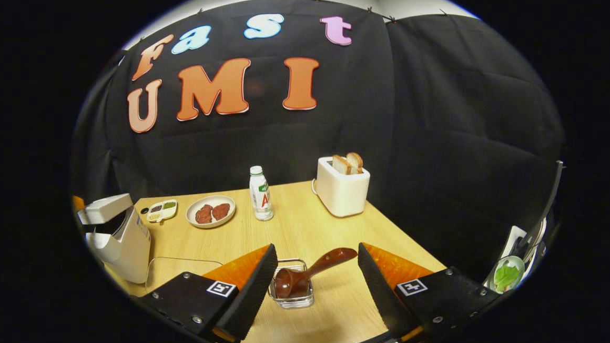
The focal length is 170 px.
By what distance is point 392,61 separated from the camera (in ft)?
2.31

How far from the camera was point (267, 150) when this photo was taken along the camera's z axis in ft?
2.58

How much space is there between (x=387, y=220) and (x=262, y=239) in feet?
1.27

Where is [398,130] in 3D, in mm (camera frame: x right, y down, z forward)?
(492, -250, 769)

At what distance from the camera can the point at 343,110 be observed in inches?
31.15

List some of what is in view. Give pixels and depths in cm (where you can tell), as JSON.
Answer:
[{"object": "chopstick holder", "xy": [293, 297]}, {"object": "wooden spoon", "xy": [307, 273]}, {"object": "meat plate", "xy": [211, 211], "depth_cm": 54.9}, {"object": "bottle", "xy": [260, 187], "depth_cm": 48.0}, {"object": "rice cooker", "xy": [120, 239]}, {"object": "small sectioned dish", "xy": [161, 210]}]

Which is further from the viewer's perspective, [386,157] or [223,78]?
[386,157]

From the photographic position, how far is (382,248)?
360 mm

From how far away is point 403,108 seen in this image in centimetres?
71.7

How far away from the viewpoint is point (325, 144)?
2.794 feet

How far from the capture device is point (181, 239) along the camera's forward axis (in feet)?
1.29

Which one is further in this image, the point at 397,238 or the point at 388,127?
the point at 388,127

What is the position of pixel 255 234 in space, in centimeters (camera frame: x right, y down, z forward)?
(-14.7, 20.9, 45.0)

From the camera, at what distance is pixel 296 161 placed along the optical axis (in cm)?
84.9

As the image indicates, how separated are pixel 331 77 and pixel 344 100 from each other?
0.15m

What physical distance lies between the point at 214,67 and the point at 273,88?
321 millimetres

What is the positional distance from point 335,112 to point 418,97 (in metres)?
0.45

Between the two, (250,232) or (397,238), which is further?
(250,232)
